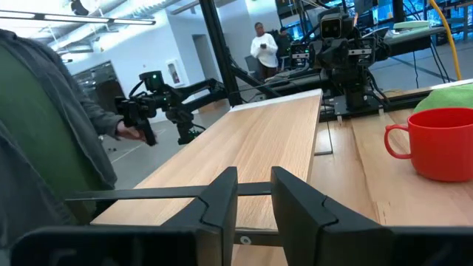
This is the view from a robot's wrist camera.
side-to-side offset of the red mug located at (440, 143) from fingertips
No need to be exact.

27 centimeters right

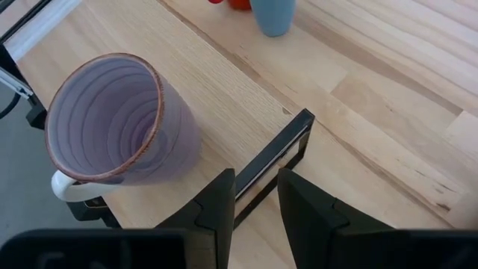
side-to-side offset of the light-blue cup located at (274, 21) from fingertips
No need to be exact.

5 centimeters right

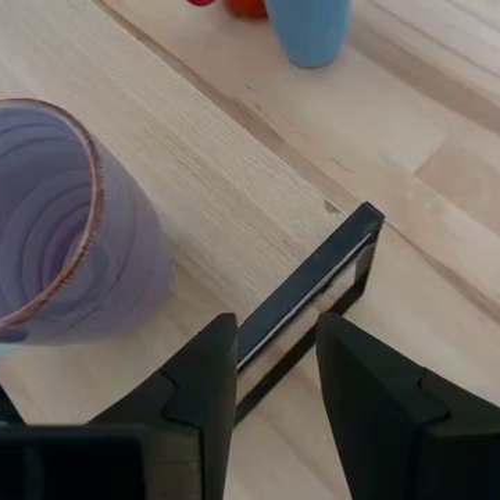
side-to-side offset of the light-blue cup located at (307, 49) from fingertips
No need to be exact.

5 centimeters right

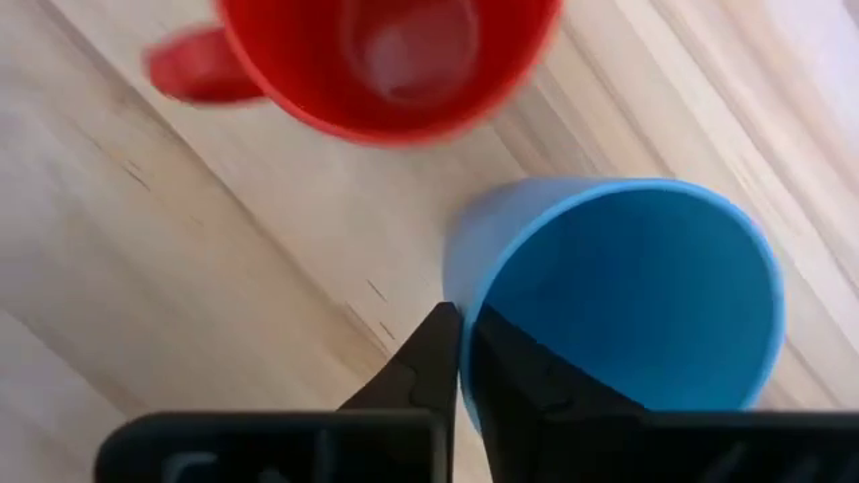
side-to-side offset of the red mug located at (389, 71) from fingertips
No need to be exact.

3 centimeters left

